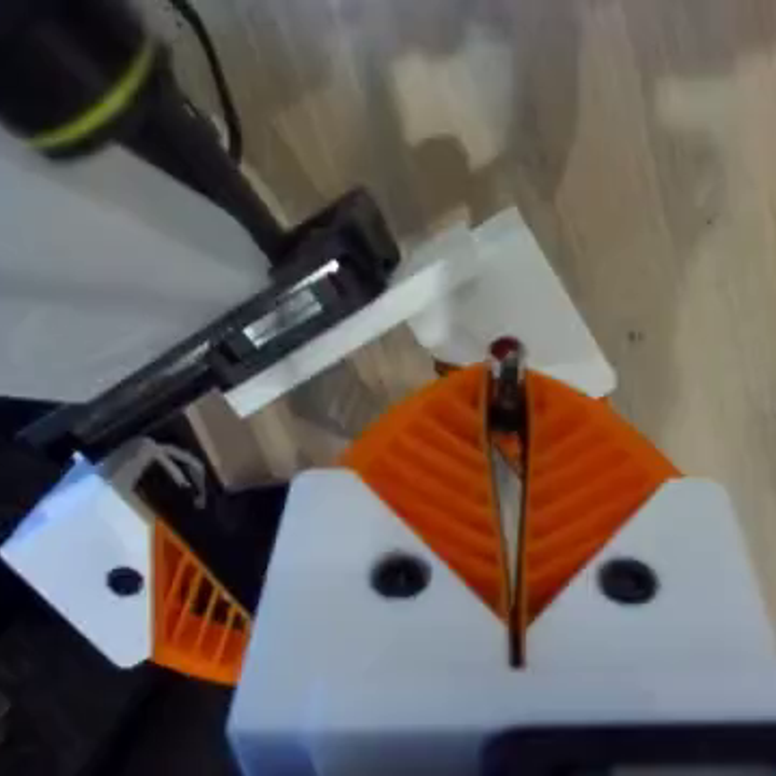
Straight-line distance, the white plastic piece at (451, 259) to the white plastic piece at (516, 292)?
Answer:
roughly 2.4 centimeters
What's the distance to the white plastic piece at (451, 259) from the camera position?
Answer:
roughly 19.5 centimeters
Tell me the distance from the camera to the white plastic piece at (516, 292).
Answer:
roughly 21.2 centimeters
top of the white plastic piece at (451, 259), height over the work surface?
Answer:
roughly 19.2 centimeters
